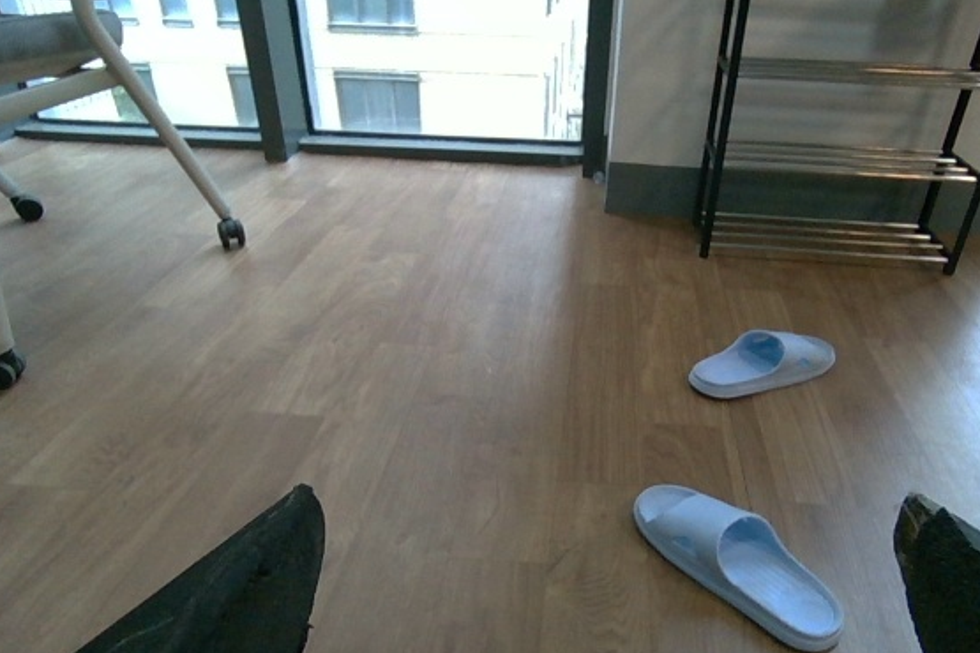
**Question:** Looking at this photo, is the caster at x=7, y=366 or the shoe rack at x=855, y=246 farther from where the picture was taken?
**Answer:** The shoe rack.

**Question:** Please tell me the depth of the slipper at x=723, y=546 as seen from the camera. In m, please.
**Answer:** ~0.698 m.

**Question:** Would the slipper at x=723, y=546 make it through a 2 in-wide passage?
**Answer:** No.

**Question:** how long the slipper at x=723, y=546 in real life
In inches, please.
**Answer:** ~9.2 in.

